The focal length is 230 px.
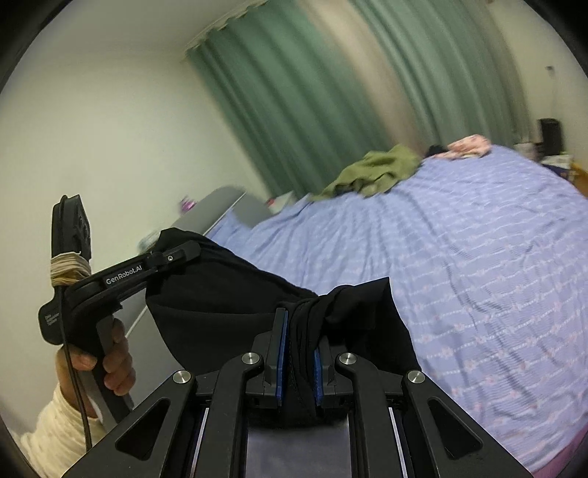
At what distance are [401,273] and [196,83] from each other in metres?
2.691

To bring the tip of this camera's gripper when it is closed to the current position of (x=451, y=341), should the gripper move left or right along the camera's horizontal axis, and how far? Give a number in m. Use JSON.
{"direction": "right", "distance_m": 0.346}

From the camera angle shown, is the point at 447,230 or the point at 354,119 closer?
the point at 447,230

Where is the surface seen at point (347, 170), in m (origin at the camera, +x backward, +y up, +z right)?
(-1.340, 0.521, 0.314)

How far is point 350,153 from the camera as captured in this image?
2098 mm

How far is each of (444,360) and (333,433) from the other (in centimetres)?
28.5

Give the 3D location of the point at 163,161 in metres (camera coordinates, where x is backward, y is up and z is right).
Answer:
(-1.397, 0.692, -1.012)

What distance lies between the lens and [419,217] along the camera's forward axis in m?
0.802

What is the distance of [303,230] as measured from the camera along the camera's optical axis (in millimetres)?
1175

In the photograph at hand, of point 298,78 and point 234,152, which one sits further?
point 234,152

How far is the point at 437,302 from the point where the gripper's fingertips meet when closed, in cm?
52.0

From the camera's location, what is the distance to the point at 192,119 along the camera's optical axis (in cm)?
172.8

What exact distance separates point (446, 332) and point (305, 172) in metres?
2.127

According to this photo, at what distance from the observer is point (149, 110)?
1.276 meters

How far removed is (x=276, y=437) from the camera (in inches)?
15.62

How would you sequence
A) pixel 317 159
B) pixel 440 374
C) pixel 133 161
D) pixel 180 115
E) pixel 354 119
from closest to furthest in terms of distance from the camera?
pixel 440 374 < pixel 133 161 < pixel 180 115 < pixel 354 119 < pixel 317 159

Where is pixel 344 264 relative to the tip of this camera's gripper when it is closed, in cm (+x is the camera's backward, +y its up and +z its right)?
(-69.0, -0.5, 16.9)

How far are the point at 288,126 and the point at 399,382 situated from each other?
2373mm

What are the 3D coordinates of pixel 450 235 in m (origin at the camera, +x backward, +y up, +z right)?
(-0.633, 0.058, 0.512)

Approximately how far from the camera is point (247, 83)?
180.4cm

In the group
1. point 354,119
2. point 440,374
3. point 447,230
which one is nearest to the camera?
point 440,374

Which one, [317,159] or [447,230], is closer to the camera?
[447,230]

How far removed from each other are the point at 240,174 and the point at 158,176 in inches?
41.29

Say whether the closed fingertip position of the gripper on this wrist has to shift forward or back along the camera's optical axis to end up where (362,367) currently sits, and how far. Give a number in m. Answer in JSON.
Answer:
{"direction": "back", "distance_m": 0.053}

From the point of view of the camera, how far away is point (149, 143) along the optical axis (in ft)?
4.215

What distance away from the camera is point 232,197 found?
1620mm

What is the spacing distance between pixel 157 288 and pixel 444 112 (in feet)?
8.097
